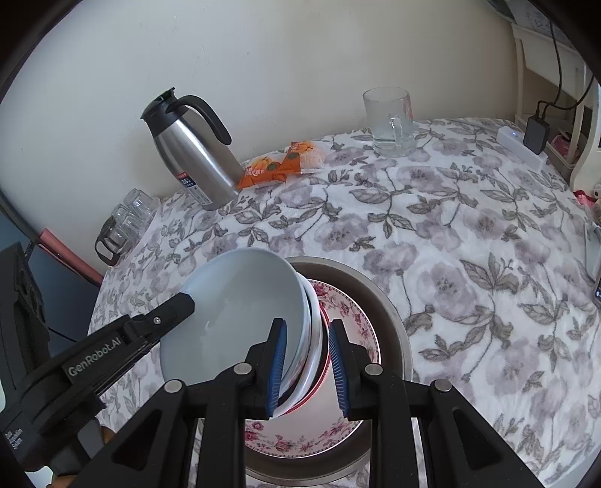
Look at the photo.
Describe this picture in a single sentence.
A black robotic gripper with blue-edged fingers reaches toward stacked dishes on a table with a floral cloth, with a jug, glassware and an orange packet further back.

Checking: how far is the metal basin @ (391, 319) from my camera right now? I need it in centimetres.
From the look of it, the metal basin @ (391, 319) is 18.3 centimeters from the camera.

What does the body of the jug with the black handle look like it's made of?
It looks like brushed metal, probably stainless steel.

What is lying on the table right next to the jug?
An orange plastic packet is lying next to the jug.

